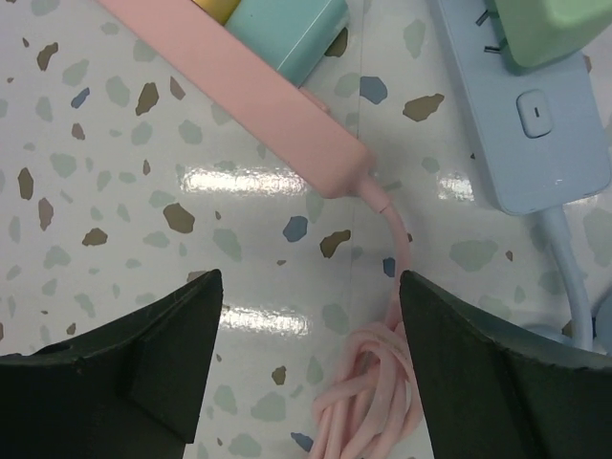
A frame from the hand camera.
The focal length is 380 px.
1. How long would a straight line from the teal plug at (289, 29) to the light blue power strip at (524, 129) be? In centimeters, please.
11.1 centimeters
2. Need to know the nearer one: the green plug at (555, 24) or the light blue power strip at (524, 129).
the green plug
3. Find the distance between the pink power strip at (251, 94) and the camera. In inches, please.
6.1 inches
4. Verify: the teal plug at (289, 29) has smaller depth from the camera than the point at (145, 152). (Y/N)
Y
